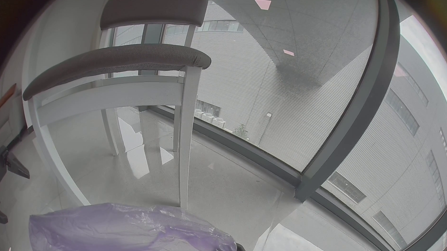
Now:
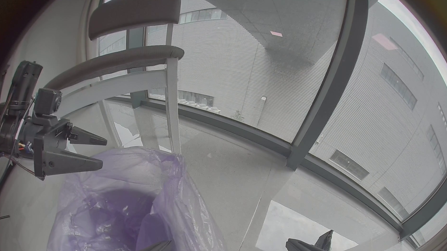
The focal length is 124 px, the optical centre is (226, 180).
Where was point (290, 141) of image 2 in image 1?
[300, 170]
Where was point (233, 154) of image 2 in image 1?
[241, 179]
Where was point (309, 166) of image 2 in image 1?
[317, 199]
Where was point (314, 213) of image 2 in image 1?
[318, 249]
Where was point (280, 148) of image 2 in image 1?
[289, 176]
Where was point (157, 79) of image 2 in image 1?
[171, 91]
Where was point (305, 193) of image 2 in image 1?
[311, 227]
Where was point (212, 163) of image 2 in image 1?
[218, 188]
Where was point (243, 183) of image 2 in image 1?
[249, 214]
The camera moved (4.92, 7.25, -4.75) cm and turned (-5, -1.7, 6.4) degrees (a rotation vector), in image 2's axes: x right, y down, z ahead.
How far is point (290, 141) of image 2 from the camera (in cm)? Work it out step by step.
Match in image 1: (300, 170)
Lens distortion: too large to triangulate
Depth by eye ≈ 72.3 cm
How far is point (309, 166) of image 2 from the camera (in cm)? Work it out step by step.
Match in image 1: (317, 199)
Lens distortion: too large to triangulate
Depth by eye ≈ 67.3 cm
